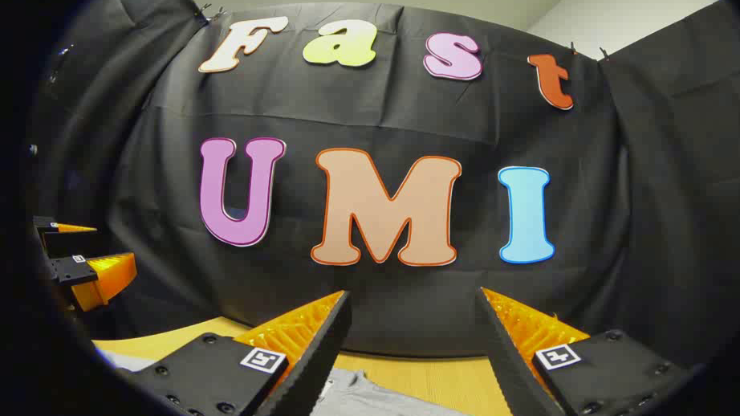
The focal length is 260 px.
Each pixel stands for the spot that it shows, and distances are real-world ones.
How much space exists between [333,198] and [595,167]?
2.969ft

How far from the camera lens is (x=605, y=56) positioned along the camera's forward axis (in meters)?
0.706

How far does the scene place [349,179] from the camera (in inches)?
25.90

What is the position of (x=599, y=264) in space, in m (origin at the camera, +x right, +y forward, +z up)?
(0.716, 0.564, -0.238)

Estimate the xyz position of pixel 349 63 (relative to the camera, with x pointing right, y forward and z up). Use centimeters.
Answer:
(-8.2, 69.6, 50.7)

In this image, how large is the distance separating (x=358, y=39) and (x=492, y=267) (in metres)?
0.923

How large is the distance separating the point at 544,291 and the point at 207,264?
0.966 m

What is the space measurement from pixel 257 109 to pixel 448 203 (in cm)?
61.6

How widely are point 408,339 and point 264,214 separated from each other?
535 mm

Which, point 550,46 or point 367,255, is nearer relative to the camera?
point 367,255

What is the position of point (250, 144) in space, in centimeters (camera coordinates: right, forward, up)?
(-33.1, 63.1, 18.4)

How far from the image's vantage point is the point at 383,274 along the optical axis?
64.8 centimetres

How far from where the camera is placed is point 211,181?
613 millimetres

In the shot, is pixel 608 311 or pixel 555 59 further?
pixel 555 59

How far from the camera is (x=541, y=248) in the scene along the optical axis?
24.30 inches

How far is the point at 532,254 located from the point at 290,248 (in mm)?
665

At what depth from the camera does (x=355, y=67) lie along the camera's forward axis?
0.704 metres

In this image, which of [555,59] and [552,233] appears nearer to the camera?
[552,233]

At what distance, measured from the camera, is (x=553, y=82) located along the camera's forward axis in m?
0.747

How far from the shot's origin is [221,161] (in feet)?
2.022

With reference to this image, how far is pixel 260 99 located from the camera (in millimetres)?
639
